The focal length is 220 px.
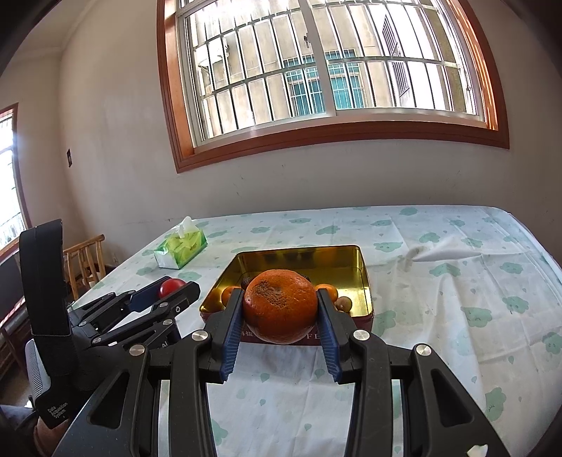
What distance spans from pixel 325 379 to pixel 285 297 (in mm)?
174

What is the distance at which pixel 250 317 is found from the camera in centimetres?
10.2

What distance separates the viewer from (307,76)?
78.6cm

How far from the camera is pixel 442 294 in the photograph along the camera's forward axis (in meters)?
0.261

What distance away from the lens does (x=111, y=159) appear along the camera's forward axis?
1.116 metres

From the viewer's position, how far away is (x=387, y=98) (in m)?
0.721

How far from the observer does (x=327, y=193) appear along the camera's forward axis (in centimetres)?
79.1

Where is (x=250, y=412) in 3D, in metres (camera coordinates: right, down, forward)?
(-0.032, 0.189, 0.178)

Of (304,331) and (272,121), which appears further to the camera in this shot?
(272,121)

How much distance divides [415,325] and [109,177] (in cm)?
184.3

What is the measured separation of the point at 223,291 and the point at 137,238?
139.8cm

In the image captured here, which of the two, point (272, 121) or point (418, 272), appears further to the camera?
point (272, 121)

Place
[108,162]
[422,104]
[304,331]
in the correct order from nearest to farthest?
[304,331]
[422,104]
[108,162]

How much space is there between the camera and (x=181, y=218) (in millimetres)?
1106

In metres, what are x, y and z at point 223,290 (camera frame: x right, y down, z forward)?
(-0.095, 0.088, 0.351)

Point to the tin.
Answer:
[362,275]

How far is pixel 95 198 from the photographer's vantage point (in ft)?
4.593

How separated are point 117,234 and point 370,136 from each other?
75.04 inches
